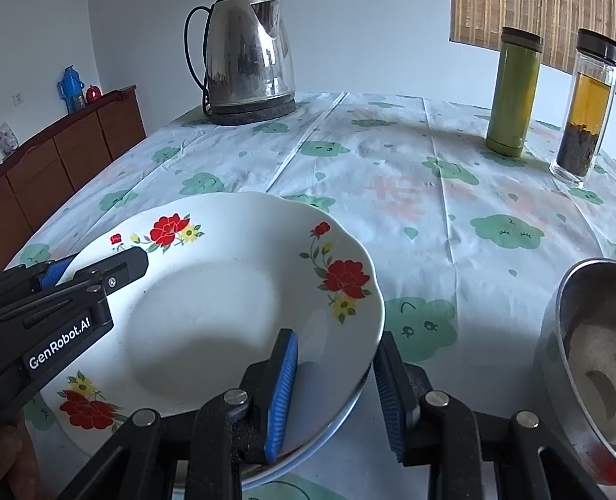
the green flask at (514, 89) or the kettle at (249, 60) nearer to camera -> The green flask
Pixel (139, 36) is it farther from camera than pixel (409, 476)? -> Yes
I'd like the distance from the camera to pixel (336, 3). I need it in cm. -> Approximately 123.4 cm
Distance of pixel (149, 113) from the lens? I need it in cm. -> Approximately 197.8 cm
Answer this for the image: pixel (392, 112) closer to the camera than pixel (124, 367)? -> No
